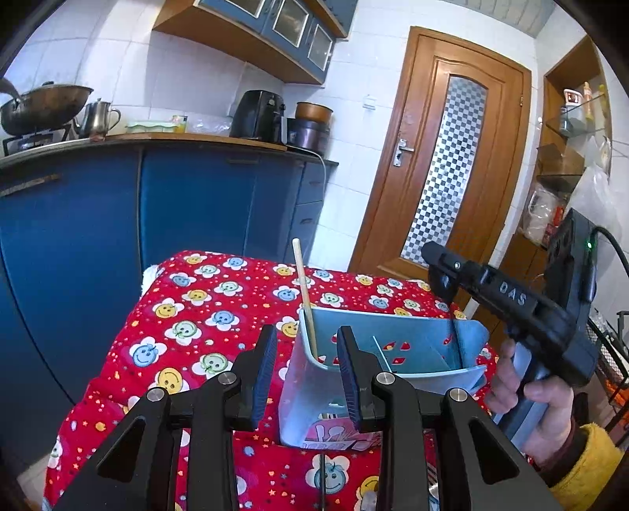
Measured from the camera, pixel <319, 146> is 129.5 cm away.
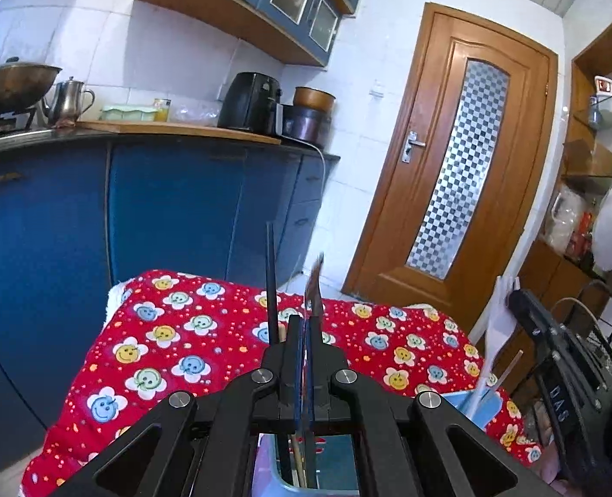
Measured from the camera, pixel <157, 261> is 64.0 cm away.
